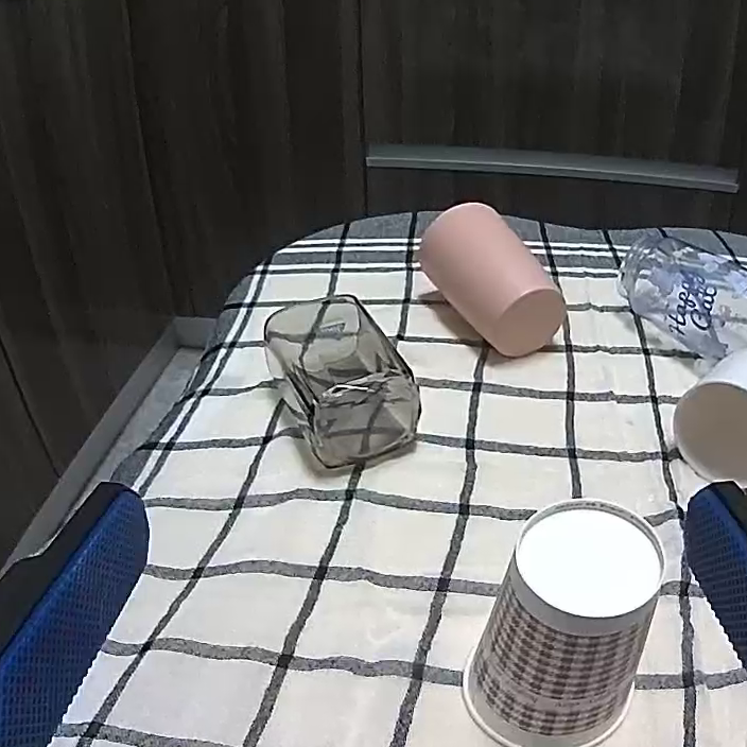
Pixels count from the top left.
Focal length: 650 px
If the patterned paper cup at x=550, y=677 drifted to the right in the image, would it gain clearance from the white cup at x=732, y=423?
no
Suppose a cable pulls the white cup at x=732, y=423 and the patterned paper cup at x=550, y=677 toward the lens at the same speed. Does the white cup at x=732, y=423 arrive first?
no
Of the two ends of the x-interval covering the patterned paper cup at x=550, y=677 and the white cup at x=732, y=423, which, left or right, is set by the white cup at x=732, y=423?
right
If a banner gradually covered the image from the bottom up, which of the pink cup at x=479, y=265 or the white cup at x=732, y=423 would be hidden first?
the white cup
